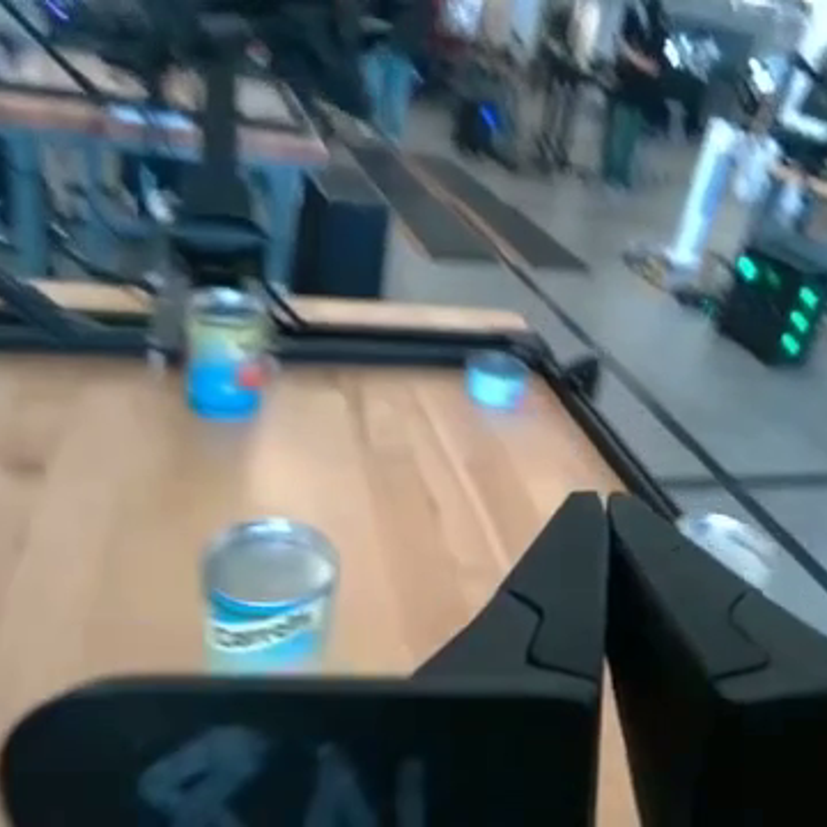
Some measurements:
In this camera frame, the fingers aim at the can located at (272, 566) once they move down.
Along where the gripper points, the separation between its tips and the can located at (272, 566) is 9 in.
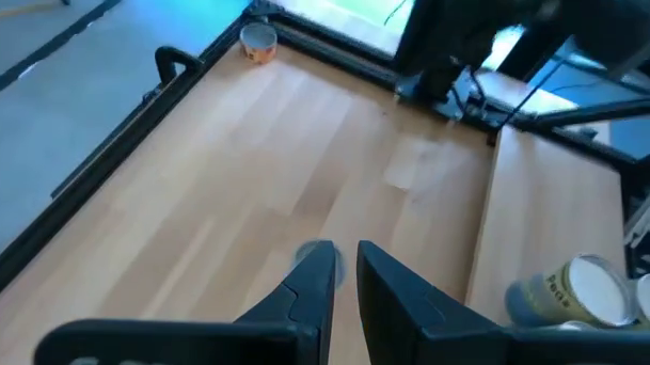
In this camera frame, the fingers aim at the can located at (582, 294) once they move down.
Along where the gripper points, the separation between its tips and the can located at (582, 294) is 7 in.
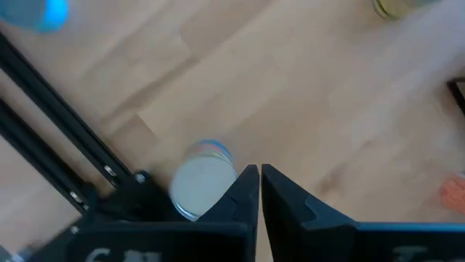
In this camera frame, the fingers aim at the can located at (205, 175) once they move down.
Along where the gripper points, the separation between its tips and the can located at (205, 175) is 4 in.
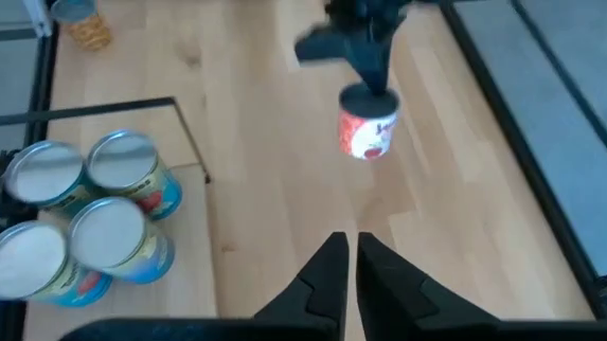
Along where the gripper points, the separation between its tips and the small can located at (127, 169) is 9 in.
